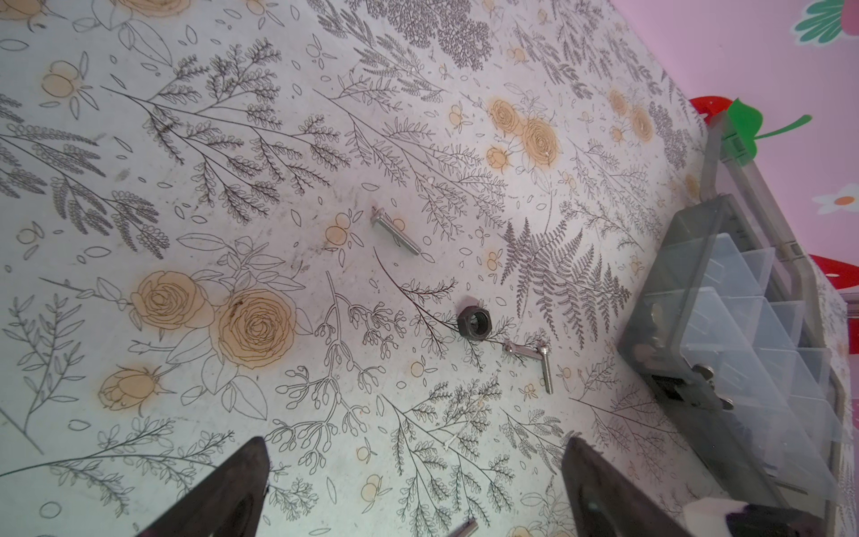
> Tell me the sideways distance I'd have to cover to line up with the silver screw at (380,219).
25 mm left
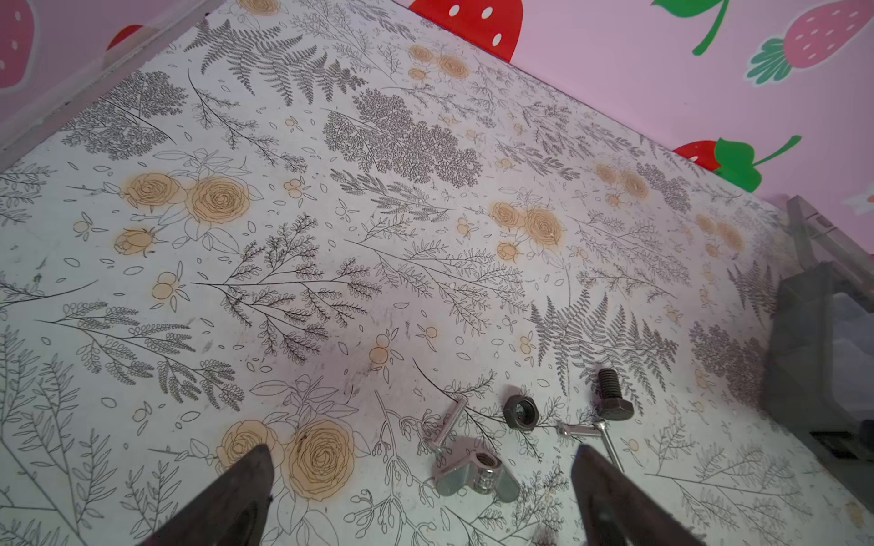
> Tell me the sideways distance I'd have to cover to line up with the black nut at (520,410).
66 mm right
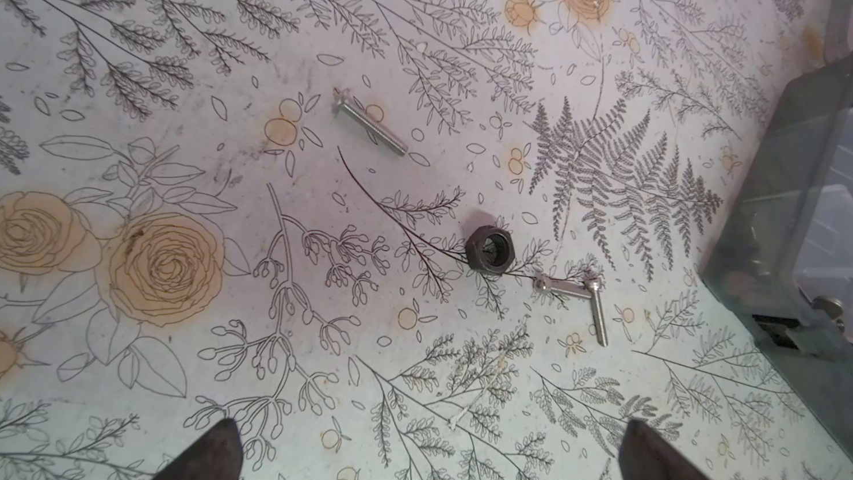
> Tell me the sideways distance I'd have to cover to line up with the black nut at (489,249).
26 mm right
